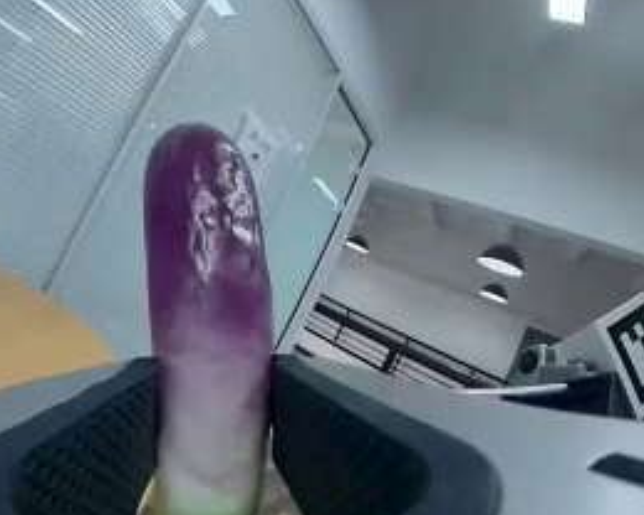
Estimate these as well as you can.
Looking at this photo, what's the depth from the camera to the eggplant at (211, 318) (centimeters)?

Roughly 11.4 cm.

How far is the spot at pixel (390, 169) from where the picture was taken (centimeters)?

It's 292.0 cm away.

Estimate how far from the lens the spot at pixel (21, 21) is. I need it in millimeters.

Its depth is about 680 mm.

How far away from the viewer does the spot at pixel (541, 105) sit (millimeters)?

It's roughly 2626 mm from the lens.

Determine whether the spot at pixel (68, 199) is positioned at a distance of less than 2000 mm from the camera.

Yep

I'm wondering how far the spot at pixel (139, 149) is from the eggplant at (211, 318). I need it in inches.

About 52.3 in.

